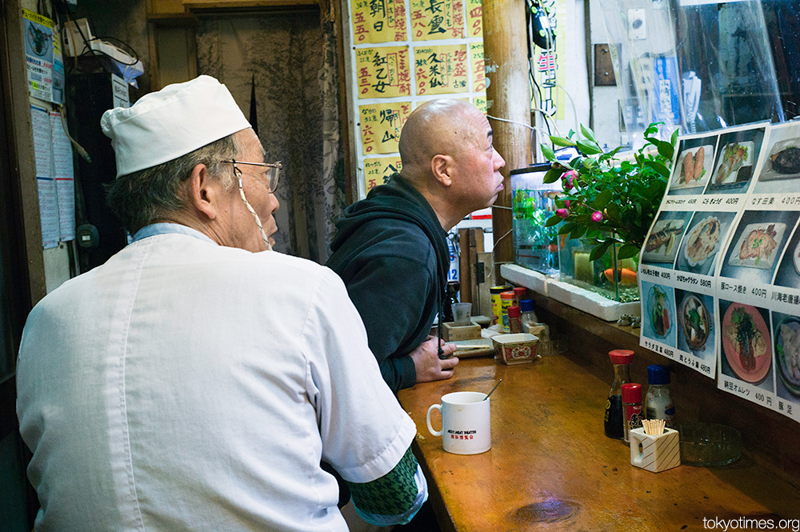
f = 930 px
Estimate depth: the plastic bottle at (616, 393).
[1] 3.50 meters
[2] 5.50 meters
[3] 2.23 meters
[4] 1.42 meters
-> 4
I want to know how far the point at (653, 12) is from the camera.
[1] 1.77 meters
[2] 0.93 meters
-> 1
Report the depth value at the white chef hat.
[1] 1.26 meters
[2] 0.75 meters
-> 1
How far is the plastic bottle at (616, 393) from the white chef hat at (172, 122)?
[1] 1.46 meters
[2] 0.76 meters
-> 2
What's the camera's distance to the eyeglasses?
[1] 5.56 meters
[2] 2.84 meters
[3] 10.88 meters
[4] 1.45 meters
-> 4
